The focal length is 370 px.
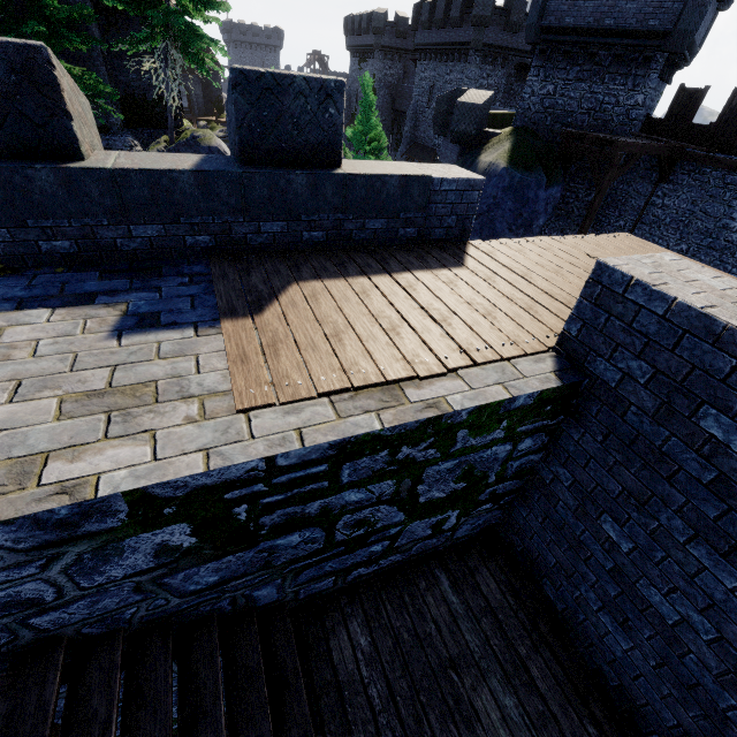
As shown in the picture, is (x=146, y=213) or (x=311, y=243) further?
(x=311, y=243)

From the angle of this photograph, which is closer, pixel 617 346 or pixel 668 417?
pixel 668 417

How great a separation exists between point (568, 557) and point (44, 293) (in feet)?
20.9

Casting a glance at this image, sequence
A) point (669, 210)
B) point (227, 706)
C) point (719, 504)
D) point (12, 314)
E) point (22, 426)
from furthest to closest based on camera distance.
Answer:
1. point (669, 210)
2. point (12, 314)
3. point (227, 706)
4. point (719, 504)
5. point (22, 426)

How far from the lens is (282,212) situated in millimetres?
4918

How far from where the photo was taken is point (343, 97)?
4629 millimetres

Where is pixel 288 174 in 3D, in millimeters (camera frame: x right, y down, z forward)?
(-1014, -2458, 4668)

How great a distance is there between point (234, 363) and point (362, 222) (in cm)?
325

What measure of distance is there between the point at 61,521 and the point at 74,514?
82 millimetres

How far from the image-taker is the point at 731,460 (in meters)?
2.63

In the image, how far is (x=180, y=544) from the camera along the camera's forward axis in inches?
108

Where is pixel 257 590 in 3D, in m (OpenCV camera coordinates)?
(-1.11, 2.21, 3.67)

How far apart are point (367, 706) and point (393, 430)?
9.97 ft

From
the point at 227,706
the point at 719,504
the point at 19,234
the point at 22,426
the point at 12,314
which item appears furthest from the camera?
the point at 19,234

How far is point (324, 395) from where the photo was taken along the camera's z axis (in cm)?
305

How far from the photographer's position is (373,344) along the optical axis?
3.63m

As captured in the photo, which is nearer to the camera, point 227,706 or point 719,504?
point 719,504

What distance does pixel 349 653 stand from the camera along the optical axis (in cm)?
402

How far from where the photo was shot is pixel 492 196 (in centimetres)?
1625

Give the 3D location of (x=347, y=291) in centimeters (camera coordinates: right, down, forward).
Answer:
(-26, -92, 445)

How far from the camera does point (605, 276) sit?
10.7ft

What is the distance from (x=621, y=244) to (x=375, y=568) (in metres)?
7.22

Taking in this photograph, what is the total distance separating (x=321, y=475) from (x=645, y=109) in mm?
21070
